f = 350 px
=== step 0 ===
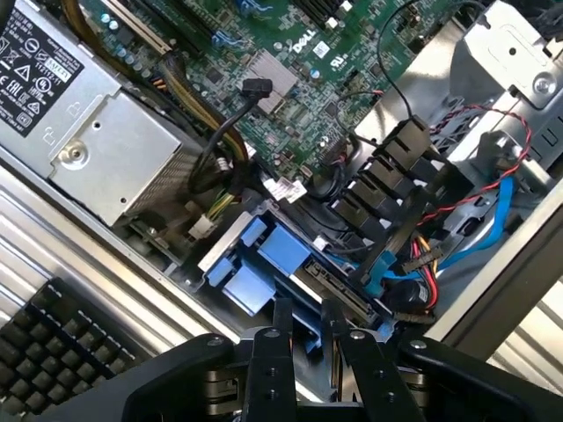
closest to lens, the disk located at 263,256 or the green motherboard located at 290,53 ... disk
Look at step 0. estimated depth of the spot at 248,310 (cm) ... 21.2
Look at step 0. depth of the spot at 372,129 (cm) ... 36.1
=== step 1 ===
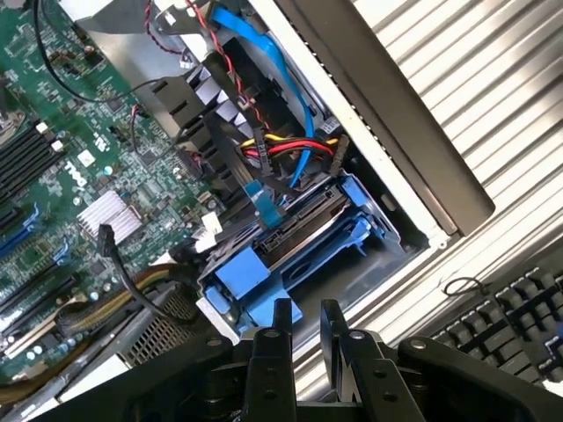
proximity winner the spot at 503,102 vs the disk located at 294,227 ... disk located at 294,227
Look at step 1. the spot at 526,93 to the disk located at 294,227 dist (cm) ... 33.4
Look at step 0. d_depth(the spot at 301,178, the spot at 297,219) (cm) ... 6.7
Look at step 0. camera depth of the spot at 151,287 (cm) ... 37.3
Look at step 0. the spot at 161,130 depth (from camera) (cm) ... 19.0
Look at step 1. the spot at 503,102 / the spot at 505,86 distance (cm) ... 1.8
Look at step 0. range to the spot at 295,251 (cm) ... 21.3
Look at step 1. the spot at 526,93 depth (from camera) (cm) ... 37.3
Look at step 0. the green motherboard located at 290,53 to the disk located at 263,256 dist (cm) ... 22.2
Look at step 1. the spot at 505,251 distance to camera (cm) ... 38.8
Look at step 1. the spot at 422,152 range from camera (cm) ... 19.4
